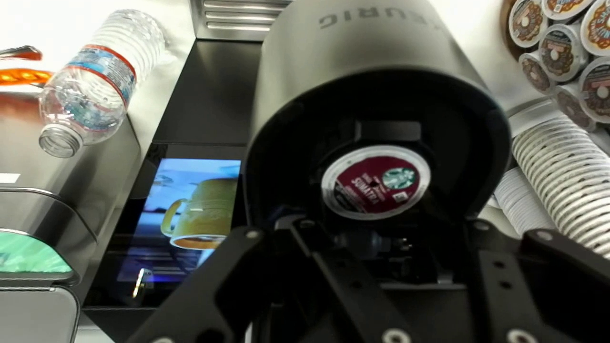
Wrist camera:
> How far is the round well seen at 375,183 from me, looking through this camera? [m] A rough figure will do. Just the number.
0.16
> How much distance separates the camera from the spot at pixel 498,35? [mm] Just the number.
414
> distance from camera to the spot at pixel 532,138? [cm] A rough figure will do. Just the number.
49
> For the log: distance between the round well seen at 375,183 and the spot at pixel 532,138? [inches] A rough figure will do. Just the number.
17
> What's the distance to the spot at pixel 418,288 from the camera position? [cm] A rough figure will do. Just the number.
10
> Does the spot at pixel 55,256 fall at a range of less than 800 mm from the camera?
yes
